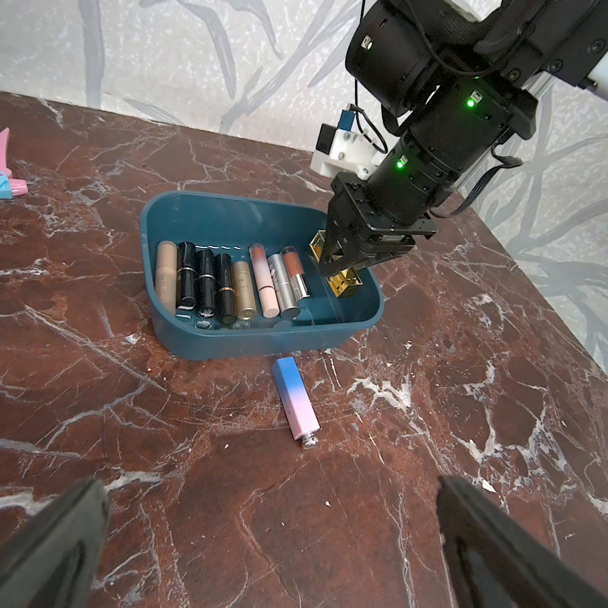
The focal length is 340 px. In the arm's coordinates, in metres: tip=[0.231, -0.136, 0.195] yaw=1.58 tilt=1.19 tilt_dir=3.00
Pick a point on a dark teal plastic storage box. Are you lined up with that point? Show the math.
Dark teal plastic storage box: pixel (259, 347)
Going straight down, the gripper lands at: (171, 561)
Gap right in the image ≈ 0.048 m
Gap up in the image ≈ 0.152 m
Image right, in the arm's axes = (cos(yaw), sin(yaw)) = (cos(1.58), sin(1.58)) = (-0.009, 1.000)
Image up, in the arm's axes = (-sin(yaw), cos(yaw)) = (-1.000, -0.009)
Move = gap right * image right + gap up * image up = 0.048 * (-0.009, 1.000) + 0.152 * (-1.000, -0.009) = (-0.152, 0.047) m
Goal = tip + move = (0.231, -0.136) + (-0.152, 0.047) = (0.079, -0.089) m
Distance to move = sqrt((-0.152)^2 + 0.047^2) = 0.159 m
Lined up (within 0.02 m)? 0.159 >= 0.02, so no
